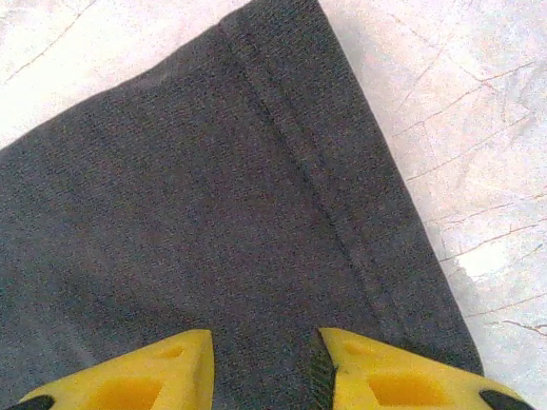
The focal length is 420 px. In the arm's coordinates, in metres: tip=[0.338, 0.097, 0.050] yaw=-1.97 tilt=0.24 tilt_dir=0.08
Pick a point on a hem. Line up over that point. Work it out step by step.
Hem: at (334, 161)
Spot straight below the gripper: (273, 284)
Error right in the picture: about 0.016 m
Error up in the picture: about 0.038 m
Picture right, in the arm's axes = (cos(yaw), sin(yaw)) = (cos(-1.97), sin(-1.97)) = (-0.389, -0.921)
Picture up, in the arm's axes = (-sin(yaw), cos(yaw)) = (0.921, -0.389)
Move = error right * picture right + error up * picture up = 0.016 * (-0.389, -0.921) + 0.038 * (0.921, -0.389) = (0.029, -0.030) m
New position = tip + move = (0.338, 0.097) + (0.029, -0.030) = (0.367, 0.067) m
Distance to move = sqrt(0.029^2 + (-0.030)^2) = 0.042 m
Lined up before moving (within 0.02 m)? 0.042 >= 0.02, so no
